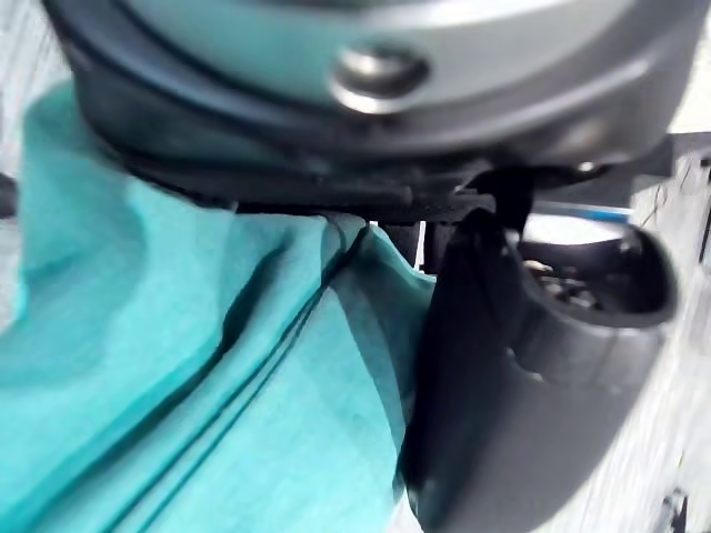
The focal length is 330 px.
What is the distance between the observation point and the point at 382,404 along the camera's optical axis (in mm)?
78

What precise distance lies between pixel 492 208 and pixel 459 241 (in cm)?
1.3

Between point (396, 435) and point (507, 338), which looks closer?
point (507, 338)

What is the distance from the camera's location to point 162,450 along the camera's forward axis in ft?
0.18

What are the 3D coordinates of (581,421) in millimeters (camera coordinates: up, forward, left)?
(-22, 54, -34)

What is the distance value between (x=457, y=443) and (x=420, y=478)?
2.2 cm

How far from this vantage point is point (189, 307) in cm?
6.2

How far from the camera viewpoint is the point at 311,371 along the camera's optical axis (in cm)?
7.3

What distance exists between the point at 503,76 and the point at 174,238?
0.06m

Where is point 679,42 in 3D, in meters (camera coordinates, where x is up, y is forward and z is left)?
(0.029, 0.038, -0.037)

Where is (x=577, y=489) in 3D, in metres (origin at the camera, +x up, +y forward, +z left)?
(-0.038, 0.061, -0.038)

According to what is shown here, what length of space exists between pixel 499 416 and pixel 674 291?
1.33 inches

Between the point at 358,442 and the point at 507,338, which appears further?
the point at 358,442

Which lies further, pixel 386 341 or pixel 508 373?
pixel 386 341

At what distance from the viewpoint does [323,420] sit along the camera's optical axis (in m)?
0.07

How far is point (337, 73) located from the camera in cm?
4.2

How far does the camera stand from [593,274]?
5.9 cm

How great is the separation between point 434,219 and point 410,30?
0.06 metres

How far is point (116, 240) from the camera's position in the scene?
0.06 m

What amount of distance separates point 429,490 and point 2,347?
0.08m

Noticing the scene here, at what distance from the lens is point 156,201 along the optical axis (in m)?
0.06
